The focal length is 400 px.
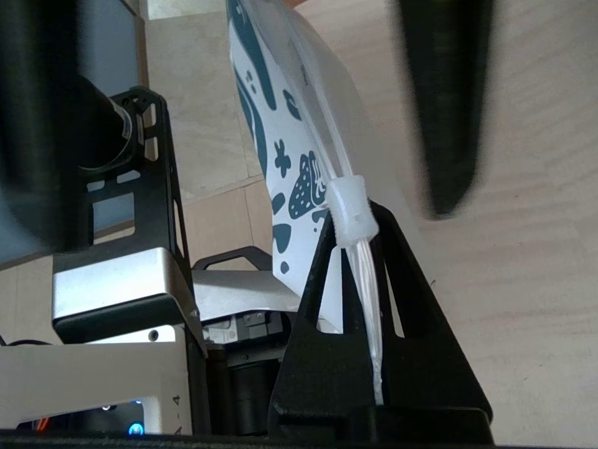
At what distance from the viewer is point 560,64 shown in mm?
219

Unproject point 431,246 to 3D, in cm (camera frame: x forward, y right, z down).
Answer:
(20.8, 7.0, 1.2)

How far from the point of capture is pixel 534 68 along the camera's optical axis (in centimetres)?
22.3

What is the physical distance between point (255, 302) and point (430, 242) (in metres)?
0.622

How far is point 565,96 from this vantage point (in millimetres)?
213

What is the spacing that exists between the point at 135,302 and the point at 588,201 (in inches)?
16.43

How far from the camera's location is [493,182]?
20.9cm

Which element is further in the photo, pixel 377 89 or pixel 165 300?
pixel 165 300

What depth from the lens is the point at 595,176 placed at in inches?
7.69

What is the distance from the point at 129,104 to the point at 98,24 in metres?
1.060

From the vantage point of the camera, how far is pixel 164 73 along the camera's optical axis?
1.472 metres

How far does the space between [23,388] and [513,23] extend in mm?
368

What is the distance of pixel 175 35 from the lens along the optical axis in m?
1.521

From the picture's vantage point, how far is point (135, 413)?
1.401ft

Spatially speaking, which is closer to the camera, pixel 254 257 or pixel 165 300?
pixel 165 300

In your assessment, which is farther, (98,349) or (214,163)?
(214,163)

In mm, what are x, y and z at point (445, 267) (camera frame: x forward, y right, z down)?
(202, 75, 22)
